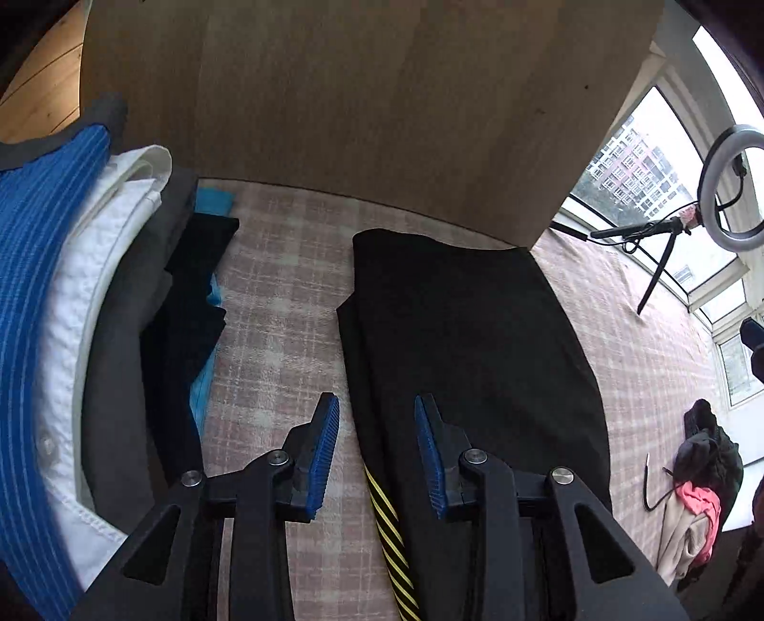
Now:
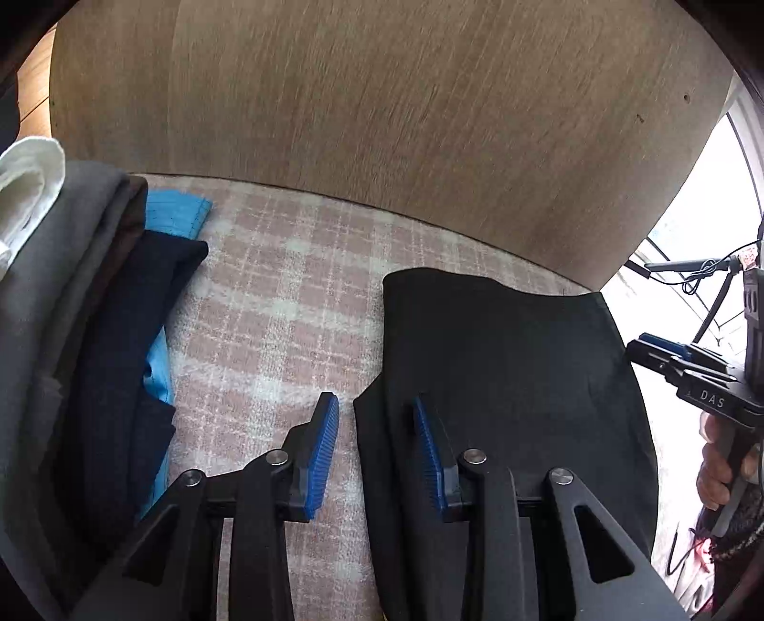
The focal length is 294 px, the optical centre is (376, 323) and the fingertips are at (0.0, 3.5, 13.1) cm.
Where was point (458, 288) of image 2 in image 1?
[404, 245]
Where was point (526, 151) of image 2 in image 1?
[456, 138]
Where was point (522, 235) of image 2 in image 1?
[456, 207]
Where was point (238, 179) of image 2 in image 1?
[249, 177]
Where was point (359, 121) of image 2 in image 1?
[337, 121]
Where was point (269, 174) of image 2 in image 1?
[271, 172]
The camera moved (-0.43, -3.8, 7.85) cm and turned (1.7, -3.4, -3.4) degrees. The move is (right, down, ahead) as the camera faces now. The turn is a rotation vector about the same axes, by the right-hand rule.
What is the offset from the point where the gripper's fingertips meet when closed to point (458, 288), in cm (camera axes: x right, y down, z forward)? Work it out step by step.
In image 1: (404, 245)
Lens distortion: too large to triangulate
Estimated depth ≈ 16.4 cm
Right of the camera = (x − centre x) × depth ÷ focal length = (458 − 376) × 16.4 ÷ 294 = 4.6 cm
Down from the camera = (y − centre y) × depth ÷ focal length = (288 − 323) × 16.4 ÷ 294 = -2.0 cm
From the fingertips = (right, down, depth) − fingertips = (4.6, -2.0, 16.4) − (0.0, 3.5, 13.1) = (4.6, -5.5, 3.3) cm
Between the fingers? no
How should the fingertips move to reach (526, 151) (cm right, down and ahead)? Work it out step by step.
In image 1: (456, 138)
Lens distortion: too large to triangulate
Estimated depth ≈ 14.1 cm
Right of the camera ≈ 9.2 cm
Down from the camera ≈ -10.6 cm
From the fingertips = (right, down, depth) − fingertips = (9.2, -10.6, 14.1) − (0.0, 3.5, 13.1) = (9.2, -14.1, 1.0) cm
Between the fingers? no
